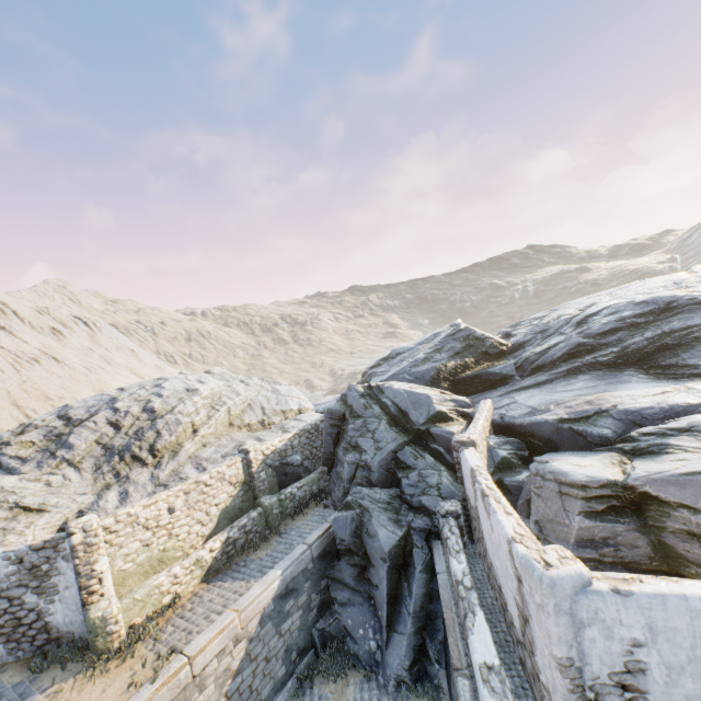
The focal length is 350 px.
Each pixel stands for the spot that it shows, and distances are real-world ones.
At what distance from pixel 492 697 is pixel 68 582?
10.6 m

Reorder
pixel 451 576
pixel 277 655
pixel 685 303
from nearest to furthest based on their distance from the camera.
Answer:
pixel 451 576 → pixel 277 655 → pixel 685 303

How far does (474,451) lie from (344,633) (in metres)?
8.24

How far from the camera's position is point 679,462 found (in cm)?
820

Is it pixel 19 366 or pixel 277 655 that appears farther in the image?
pixel 19 366

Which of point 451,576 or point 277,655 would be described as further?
point 277,655

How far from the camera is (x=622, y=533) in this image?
8266 millimetres

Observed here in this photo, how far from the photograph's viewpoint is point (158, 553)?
11172 mm

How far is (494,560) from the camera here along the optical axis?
7.73m

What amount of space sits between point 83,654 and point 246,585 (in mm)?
4133

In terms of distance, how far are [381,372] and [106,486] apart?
15.6 m

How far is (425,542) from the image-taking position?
11.5 m

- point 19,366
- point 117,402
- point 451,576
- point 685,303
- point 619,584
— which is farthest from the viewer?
point 19,366

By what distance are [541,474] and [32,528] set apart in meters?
17.1

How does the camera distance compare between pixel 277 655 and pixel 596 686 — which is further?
pixel 277 655

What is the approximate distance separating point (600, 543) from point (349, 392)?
34.8ft

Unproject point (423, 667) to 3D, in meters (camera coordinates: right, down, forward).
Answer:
(2.12, 9.22, 10.20)

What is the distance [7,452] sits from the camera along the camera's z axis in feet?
55.4

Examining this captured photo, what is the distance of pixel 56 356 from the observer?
4950cm

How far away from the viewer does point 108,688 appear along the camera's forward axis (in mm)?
8016

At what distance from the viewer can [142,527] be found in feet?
35.8

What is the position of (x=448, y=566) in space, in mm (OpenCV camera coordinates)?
(2699, 5955, 9648)

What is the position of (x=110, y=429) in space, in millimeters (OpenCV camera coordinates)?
(-12540, 4142, 18281)
